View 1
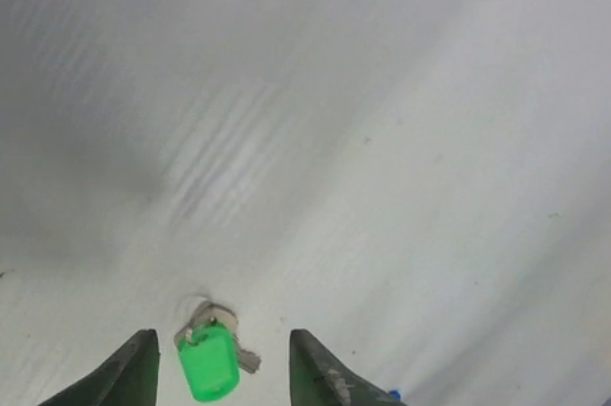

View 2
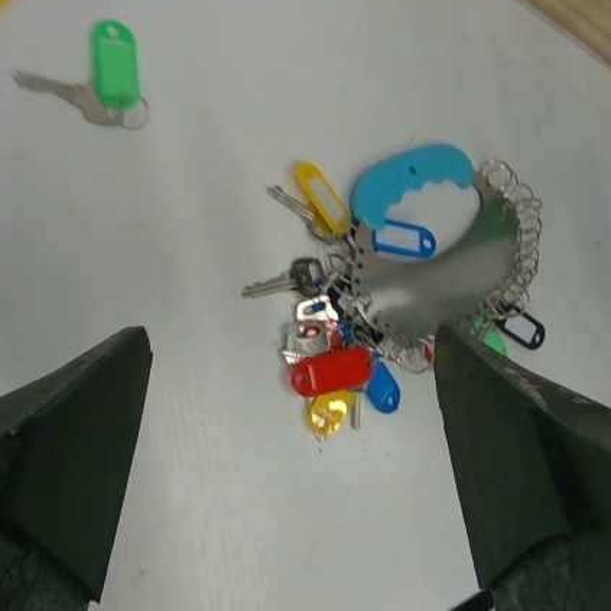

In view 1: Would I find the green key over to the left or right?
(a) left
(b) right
(a)
